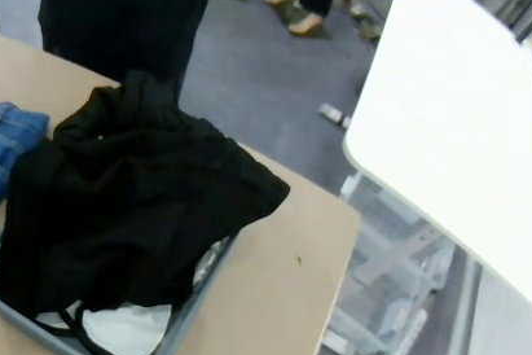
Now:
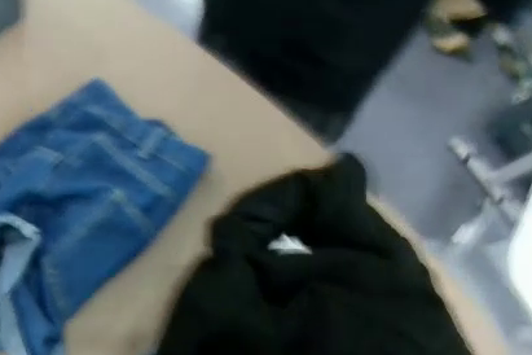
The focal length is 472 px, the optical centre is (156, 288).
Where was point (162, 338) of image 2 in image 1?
[8, 217]
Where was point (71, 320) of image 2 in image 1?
out of view
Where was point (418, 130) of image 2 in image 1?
[287, 108]
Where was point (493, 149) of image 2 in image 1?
hidden
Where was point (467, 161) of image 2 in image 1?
[342, 122]
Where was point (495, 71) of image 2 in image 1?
[355, 41]
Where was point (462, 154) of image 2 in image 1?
[336, 117]
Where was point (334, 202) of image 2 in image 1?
[128, 102]
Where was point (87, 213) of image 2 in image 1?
out of view
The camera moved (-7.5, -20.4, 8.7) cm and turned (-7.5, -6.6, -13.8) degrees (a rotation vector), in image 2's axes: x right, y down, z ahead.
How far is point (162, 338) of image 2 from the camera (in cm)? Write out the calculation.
In image 1: (8, 217)
Lens distortion: too large to triangulate
Estimated depth ~ 38.2 cm
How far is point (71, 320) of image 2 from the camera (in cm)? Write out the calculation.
In image 1: out of view, so can't triangulate
Estimated depth ~ 50.7 cm
